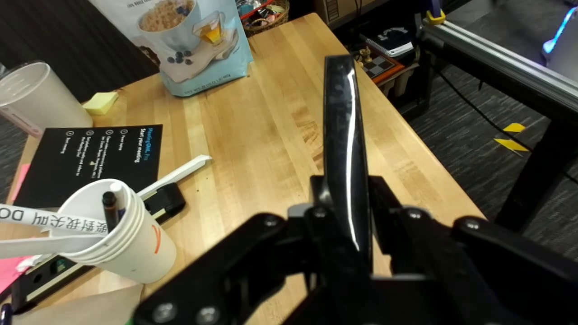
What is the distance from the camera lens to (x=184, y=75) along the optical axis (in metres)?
0.520

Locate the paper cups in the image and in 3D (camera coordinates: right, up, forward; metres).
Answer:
[146,246], at (-0.141, -0.083, 0.328)

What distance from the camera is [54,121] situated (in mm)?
513

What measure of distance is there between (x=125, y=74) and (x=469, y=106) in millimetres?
1583

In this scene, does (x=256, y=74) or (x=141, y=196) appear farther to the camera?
(x=256, y=74)

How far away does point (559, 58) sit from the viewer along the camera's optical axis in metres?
0.528

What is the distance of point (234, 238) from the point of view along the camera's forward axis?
108mm

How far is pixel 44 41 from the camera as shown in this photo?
0.749 metres

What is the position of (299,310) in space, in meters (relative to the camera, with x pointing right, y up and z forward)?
(0.002, -0.037, 0.083)

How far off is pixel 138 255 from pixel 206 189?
13.3 centimetres

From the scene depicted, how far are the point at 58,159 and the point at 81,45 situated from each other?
17.47 inches

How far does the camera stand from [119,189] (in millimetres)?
272

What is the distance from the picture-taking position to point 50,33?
74.4 cm

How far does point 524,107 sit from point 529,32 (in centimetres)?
120.2

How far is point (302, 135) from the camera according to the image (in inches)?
18.02

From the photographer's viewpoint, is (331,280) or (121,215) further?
(121,215)

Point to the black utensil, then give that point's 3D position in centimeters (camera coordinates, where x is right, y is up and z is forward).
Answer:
(345, 144), at (2.7, 0.9, 16.2)

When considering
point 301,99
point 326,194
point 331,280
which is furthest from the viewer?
point 301,99

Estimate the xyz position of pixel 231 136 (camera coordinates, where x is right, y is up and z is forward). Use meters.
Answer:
(-0.086, 0.039, 0.490)
